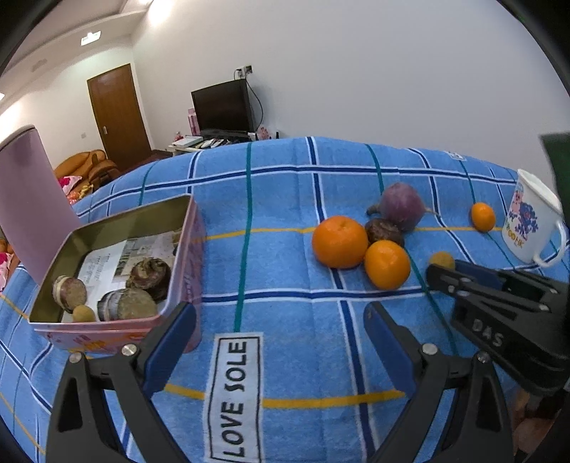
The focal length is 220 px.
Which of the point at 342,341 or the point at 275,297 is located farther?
the point at 275,297

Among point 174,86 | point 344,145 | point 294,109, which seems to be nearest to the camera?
point 344,145

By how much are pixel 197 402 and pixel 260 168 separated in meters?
0.24

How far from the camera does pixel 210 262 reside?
0.20m

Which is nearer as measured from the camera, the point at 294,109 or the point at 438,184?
the point at 438,184

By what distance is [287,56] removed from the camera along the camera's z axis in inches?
40.96

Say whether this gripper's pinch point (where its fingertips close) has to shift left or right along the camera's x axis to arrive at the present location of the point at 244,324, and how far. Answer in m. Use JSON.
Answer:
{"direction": "left", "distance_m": 0.025}

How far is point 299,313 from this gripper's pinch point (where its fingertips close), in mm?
31

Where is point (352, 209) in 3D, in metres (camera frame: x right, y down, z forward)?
(0.083, -0.039, 0.237)

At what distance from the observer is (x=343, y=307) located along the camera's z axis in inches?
5.97

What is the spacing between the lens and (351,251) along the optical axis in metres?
0.17

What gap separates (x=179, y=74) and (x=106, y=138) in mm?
2076

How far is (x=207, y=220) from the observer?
9.83 inches

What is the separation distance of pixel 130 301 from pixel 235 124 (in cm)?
176.0

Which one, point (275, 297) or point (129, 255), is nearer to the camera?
point (275, 297)

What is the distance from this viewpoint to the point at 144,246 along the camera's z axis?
0.745 feet

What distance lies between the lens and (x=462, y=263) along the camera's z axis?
0.14 meters

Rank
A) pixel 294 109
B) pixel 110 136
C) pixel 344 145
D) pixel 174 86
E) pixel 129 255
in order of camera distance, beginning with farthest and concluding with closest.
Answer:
1. pixel 110 136
2. pixel 174 86
3. pixel 294 109
4. pixel 344 145
5. pixel 129 255

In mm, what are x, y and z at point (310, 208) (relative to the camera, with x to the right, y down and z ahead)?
(34, -40, 241)

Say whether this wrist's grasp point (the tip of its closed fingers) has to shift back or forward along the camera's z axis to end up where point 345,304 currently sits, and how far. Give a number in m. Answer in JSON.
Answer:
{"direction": "forward", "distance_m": 0.023}

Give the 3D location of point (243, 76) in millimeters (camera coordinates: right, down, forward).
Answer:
(-280, -1304, 1315)

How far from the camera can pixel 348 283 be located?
6.65 inches

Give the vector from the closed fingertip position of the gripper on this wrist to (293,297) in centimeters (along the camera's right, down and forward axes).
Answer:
(1.1, 0.6, 3.2)

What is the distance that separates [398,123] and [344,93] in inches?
13.96

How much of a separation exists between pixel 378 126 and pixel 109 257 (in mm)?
1297

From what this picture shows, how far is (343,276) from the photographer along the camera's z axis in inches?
6.89

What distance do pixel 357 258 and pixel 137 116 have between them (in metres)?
4.52
